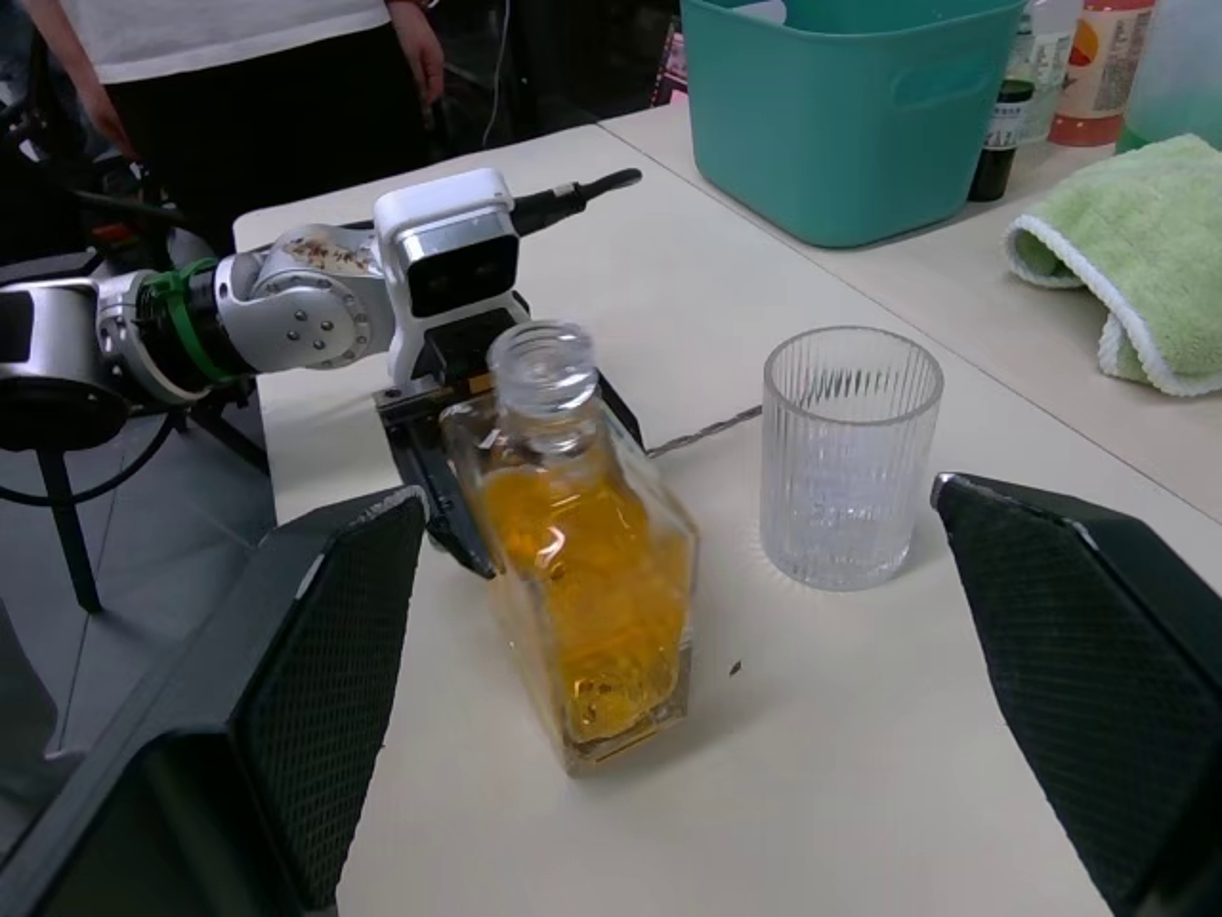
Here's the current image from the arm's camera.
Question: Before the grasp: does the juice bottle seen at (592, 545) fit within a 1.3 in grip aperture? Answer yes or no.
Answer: no

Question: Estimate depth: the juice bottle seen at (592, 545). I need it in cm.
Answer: Depth: 21 cm.

